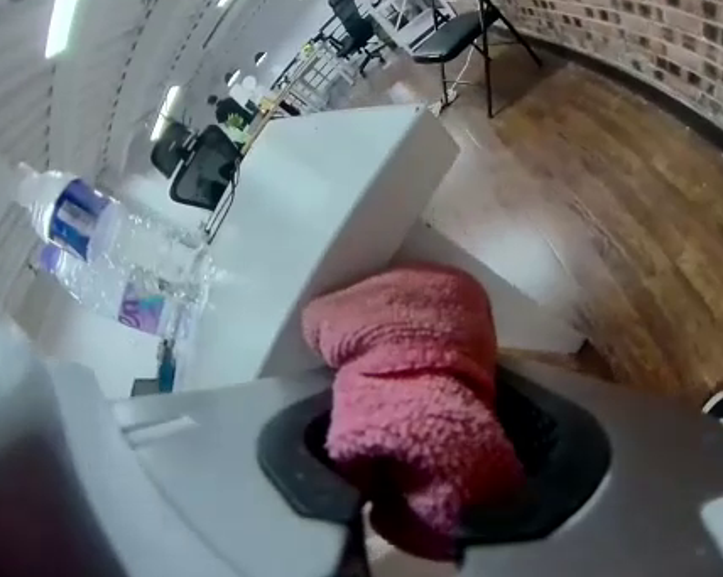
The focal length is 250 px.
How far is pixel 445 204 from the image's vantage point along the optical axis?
3.420 feet

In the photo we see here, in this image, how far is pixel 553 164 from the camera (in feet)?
2.19

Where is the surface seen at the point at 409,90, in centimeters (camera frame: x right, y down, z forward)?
(31.3, -163.0, 169.2)

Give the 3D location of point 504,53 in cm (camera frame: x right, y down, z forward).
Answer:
(79.8, -144.1, 97.0)

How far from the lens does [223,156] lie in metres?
1.50

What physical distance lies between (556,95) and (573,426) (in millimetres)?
1307

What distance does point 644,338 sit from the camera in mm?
397

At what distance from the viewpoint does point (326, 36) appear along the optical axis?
2667 mm

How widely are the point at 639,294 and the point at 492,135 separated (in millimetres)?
911

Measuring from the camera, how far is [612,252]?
1.601ft

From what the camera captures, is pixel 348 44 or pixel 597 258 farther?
pixel 348 44

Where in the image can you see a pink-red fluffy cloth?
(407, 378)

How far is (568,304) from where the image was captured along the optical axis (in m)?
0.57

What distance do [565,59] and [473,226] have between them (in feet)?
3.38

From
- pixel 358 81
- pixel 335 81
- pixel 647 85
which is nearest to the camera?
pixel 647 85

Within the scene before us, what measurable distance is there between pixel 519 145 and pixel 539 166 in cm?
16.1

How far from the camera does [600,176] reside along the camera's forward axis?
0.53 metres

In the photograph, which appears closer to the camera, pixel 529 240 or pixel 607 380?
pixel 607 380
